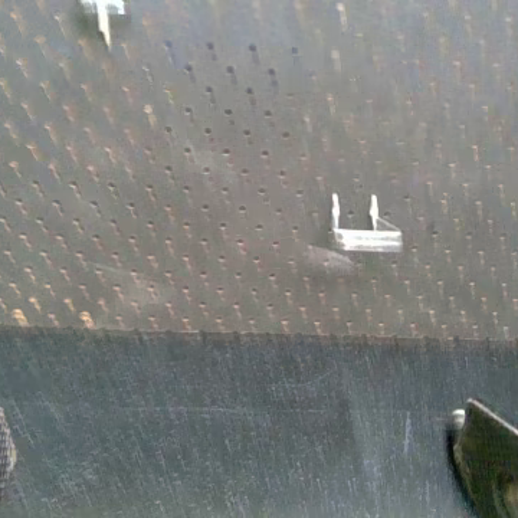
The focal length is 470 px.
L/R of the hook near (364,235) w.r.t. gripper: right
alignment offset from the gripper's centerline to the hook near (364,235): right by 8.4 centimeters, down by 5.8 centimeters
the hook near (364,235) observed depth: 33.2 centimeters
